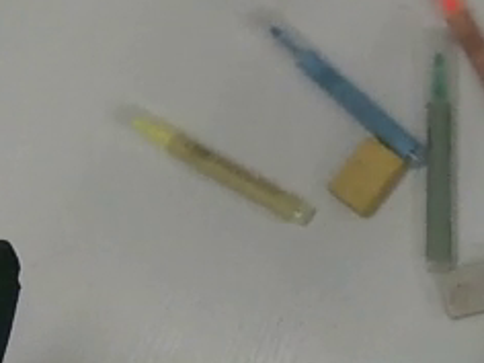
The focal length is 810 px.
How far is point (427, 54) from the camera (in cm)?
39.7
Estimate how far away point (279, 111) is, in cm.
40.6
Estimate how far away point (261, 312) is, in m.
0.378
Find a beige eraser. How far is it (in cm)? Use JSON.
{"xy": [366, 179], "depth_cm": 37.5}
